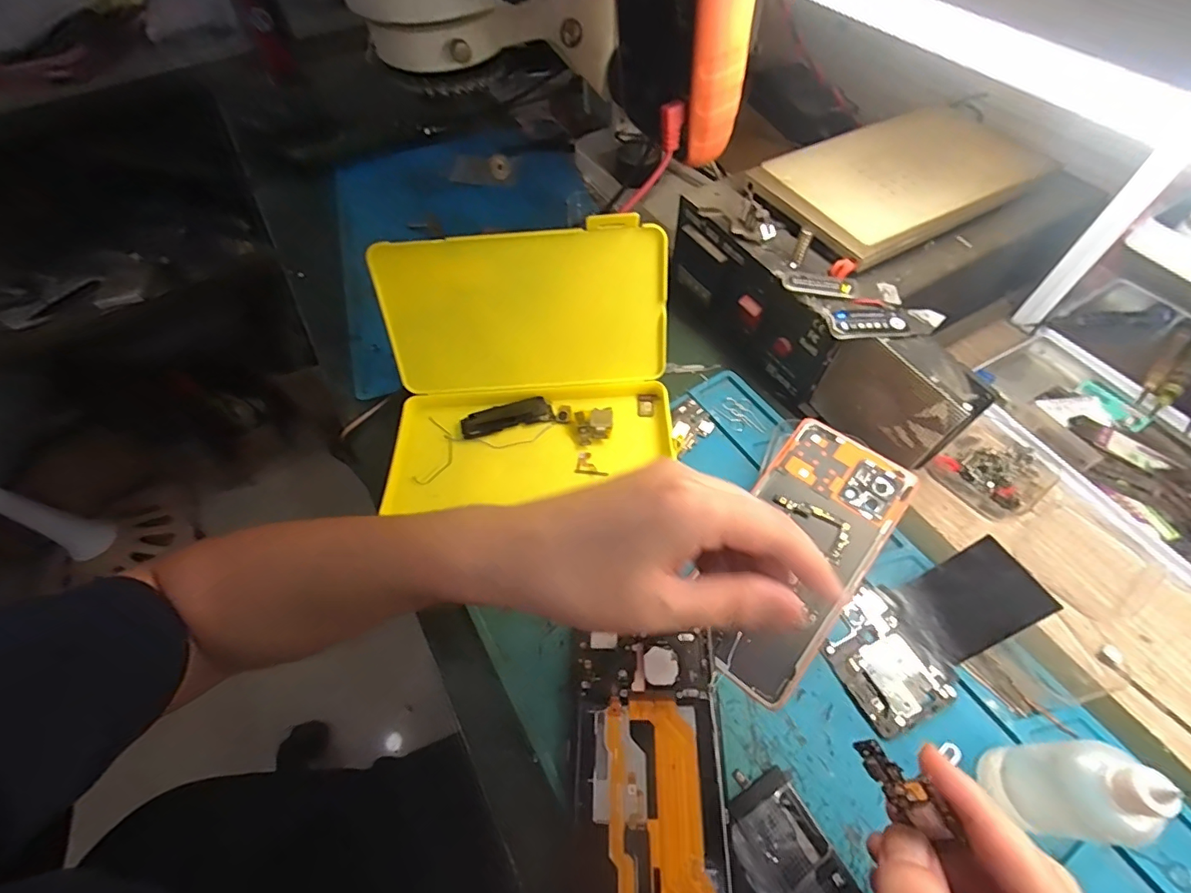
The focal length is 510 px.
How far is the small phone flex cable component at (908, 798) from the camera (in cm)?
18.7
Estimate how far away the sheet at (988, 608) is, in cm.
27.2
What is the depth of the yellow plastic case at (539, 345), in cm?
32.7
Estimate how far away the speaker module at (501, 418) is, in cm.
36.7
